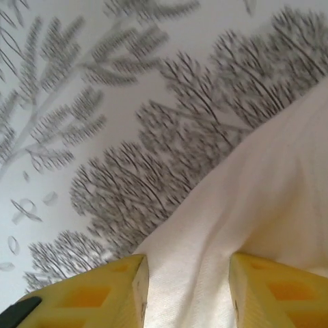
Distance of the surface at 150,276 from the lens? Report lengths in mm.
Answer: roughly 101 millimetres
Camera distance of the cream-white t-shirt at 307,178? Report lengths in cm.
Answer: roughly 7.8 centimetres
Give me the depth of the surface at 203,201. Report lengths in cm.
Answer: roughly 8.9 centimetres
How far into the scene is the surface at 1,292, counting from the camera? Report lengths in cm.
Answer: roughly 12.2 centimetres
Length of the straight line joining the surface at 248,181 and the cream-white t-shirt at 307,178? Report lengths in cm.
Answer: roughly 1.8 centimetres
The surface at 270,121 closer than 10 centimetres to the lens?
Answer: yes
